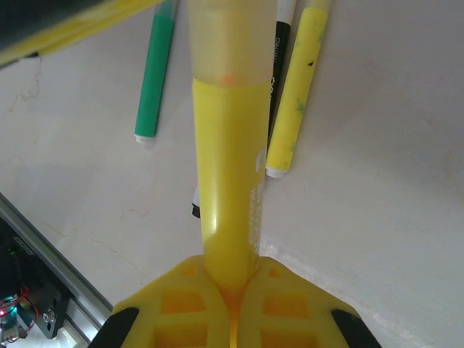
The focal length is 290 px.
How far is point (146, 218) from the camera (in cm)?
24.8
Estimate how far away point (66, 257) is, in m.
0.317
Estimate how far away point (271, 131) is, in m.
0.178
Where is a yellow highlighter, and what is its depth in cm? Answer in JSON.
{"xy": [315, 16], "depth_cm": 15.7}
